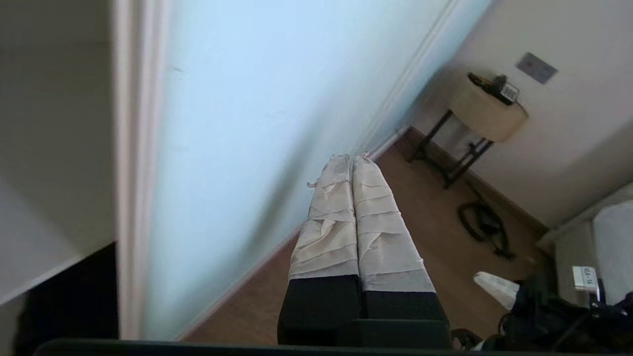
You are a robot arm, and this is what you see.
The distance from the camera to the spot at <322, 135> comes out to 0.75 m.
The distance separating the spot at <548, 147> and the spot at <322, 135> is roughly 1.79 m.
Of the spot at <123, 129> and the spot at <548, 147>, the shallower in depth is the spot at <123, 129>.
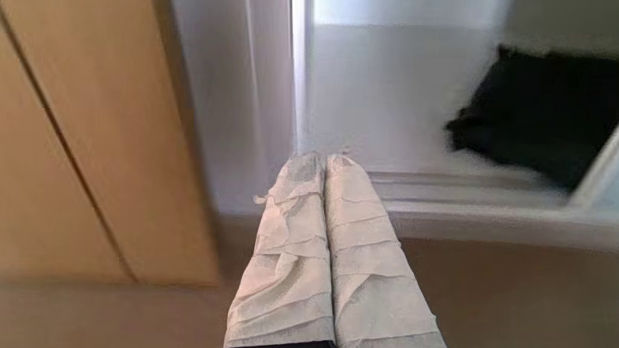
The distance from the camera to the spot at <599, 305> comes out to 0.87 m.
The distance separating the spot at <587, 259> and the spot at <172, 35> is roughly 0.81 m.
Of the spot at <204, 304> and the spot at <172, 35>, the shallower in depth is the spot at <172, 35>.
